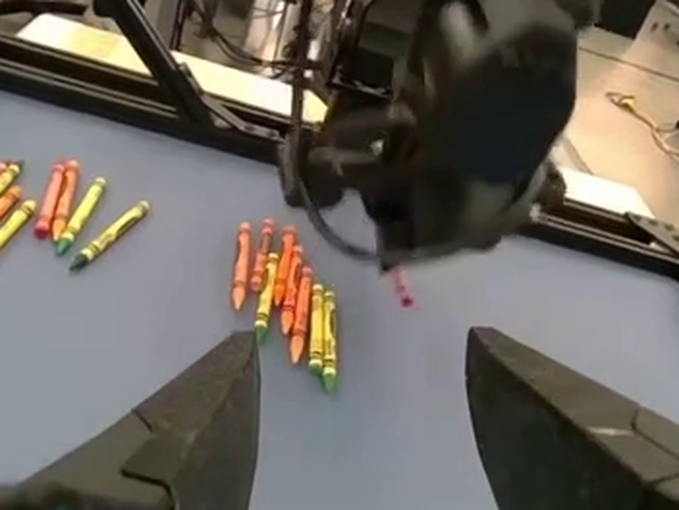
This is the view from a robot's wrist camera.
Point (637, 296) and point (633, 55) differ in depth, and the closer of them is point (637, 296).
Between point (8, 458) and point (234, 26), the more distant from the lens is point (234, 26).
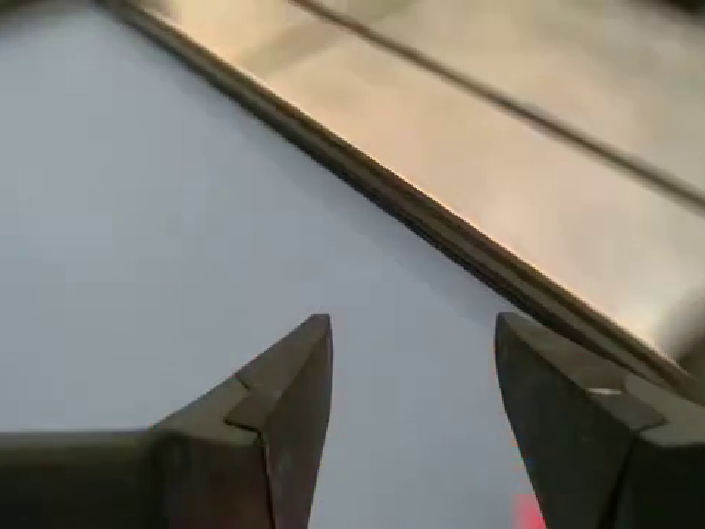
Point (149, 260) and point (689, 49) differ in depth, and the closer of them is point (149, 260).
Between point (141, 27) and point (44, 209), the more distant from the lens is point (141, 27).
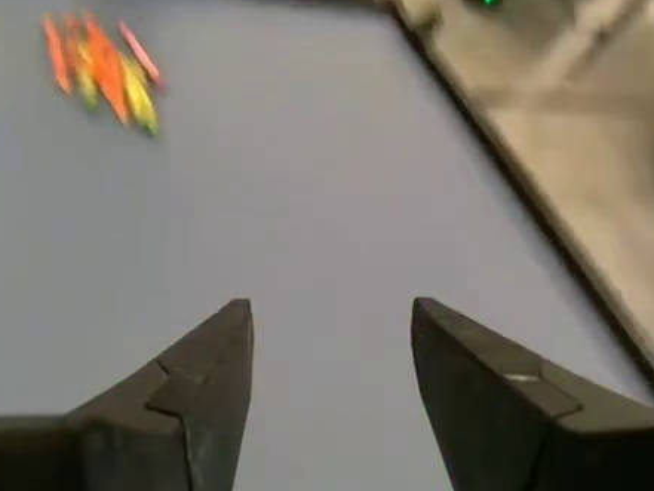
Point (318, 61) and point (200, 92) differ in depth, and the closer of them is point (200, 92).
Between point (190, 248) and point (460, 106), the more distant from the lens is point (460, 106).
